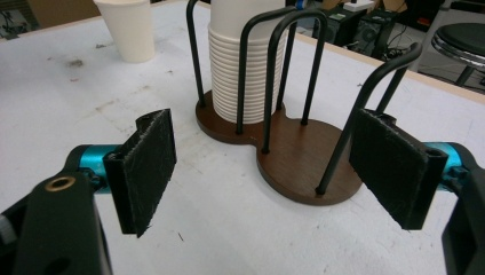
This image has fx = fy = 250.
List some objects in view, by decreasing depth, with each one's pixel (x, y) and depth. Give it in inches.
black stool: [464, 42], 31.0 in
white paper cup: [128, 22], 13.9 in

